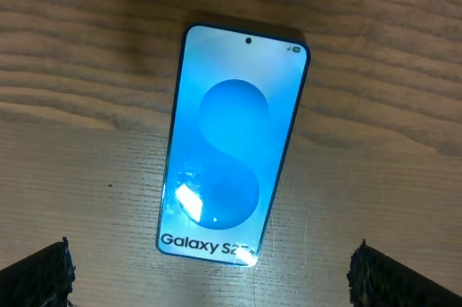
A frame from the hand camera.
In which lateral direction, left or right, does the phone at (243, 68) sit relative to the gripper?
right
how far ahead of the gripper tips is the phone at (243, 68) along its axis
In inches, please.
4.1
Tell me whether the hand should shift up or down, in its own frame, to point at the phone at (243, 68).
up
